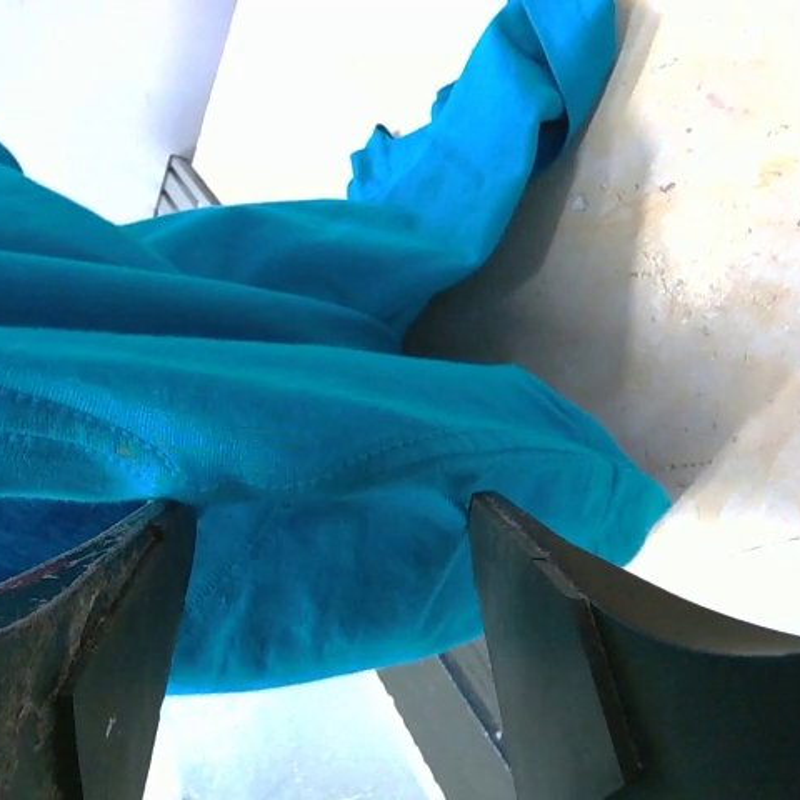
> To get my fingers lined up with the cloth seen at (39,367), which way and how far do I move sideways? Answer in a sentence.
The arm's lateral step to align the jaws with the cloth is 5.7 cm to the left.
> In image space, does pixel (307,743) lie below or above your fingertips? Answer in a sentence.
Pixel (307,743) appears below the fingertips in the frame.
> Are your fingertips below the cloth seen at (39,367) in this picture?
Yes.
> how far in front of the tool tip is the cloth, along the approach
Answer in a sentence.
Looking down the gripper's axis, the fingertips are behind the cloth by 0.6 cm.
